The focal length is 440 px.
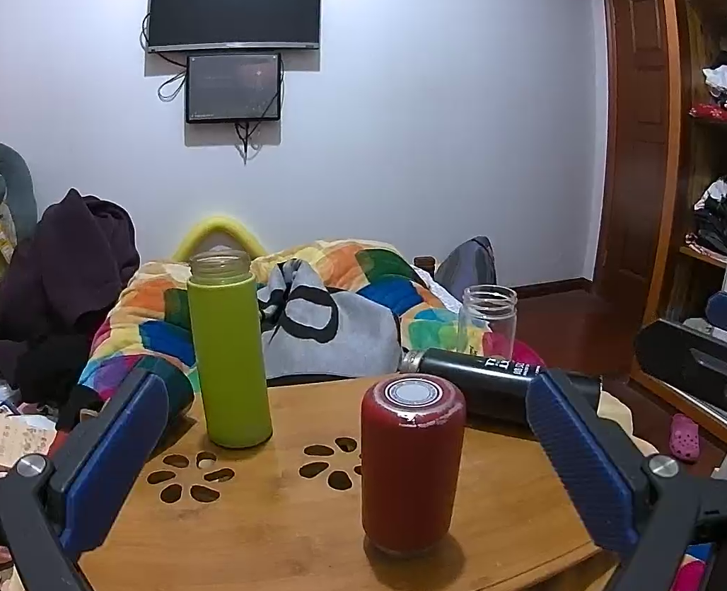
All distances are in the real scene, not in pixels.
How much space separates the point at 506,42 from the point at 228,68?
4.665 ft

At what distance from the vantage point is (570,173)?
2.29 meters

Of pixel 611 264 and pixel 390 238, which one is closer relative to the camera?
pixel 390 238

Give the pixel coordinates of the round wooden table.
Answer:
[276,578]

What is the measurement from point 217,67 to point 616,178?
2232 mm

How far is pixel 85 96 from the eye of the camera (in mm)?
1439

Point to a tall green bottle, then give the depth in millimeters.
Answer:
(229,350), 357 millimeters

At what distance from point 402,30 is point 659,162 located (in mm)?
1522

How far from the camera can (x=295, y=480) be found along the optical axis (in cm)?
34.7

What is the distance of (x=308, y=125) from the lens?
178.8cm

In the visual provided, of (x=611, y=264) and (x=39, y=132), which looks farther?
(x=611, y=264)

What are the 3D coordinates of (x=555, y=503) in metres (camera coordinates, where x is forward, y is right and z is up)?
(0.302, 0.156, -0.173)

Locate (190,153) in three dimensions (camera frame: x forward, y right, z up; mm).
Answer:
(1681, -739, 593)

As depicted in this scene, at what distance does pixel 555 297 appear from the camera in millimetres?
2511

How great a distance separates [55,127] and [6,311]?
1103mm

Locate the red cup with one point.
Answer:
[413, 475]

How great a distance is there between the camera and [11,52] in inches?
48.32

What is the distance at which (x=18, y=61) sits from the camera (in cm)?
126.0

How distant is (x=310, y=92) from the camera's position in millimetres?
1737

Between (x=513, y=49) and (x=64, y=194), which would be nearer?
(x=64, y=194)
